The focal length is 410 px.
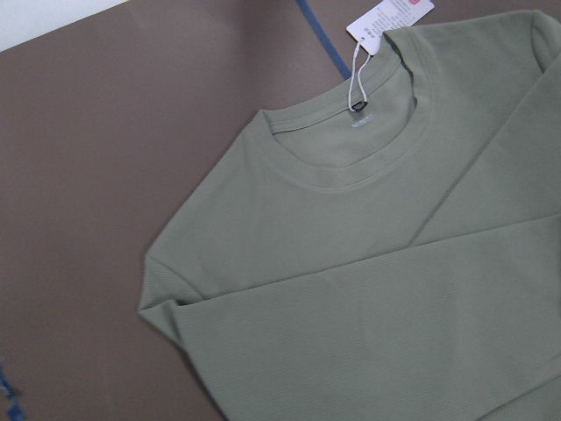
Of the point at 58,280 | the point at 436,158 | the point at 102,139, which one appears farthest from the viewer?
the point at 436,158

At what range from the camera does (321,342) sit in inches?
13.70

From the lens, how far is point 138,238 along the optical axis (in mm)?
353

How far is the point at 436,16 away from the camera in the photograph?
1.432ft

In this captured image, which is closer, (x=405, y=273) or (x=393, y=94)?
(x=405, y=273)

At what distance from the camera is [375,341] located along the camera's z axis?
35.3cm

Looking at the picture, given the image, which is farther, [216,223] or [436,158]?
[436,158]

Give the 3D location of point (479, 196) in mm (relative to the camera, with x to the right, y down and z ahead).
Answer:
(192, -15, 393)

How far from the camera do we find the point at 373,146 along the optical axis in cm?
39.5

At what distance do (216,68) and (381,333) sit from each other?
0.290 meters

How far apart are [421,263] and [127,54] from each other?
0.338 meters

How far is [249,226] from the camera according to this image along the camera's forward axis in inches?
14.36

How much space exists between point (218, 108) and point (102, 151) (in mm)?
113

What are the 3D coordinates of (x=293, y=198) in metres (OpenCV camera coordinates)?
(0.011, -0.013, 0.375)

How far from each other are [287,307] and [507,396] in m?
0.207

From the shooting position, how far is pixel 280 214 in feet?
1.215

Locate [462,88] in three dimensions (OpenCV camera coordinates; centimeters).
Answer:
(18.7, -12.8, 41.9)

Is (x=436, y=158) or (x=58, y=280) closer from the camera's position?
(x=58, y=280)

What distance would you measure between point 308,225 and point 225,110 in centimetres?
13.5

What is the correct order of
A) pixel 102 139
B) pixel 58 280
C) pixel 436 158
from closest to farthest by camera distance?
pixel 58 280, pixel 102 139, pixel 436 158

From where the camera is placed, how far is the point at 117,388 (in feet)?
1.070

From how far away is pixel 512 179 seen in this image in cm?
40.0

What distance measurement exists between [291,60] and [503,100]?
224 mm
